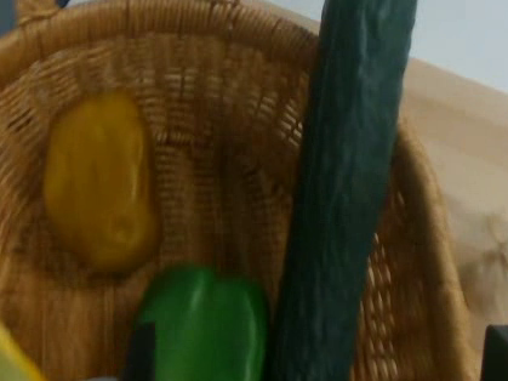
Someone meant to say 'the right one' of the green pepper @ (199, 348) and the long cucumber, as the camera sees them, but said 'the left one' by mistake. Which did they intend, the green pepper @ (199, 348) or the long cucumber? the long cucumber
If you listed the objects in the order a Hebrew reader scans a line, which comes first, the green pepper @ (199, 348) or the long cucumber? the long cucumber
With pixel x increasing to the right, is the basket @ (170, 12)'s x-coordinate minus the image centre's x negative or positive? negative
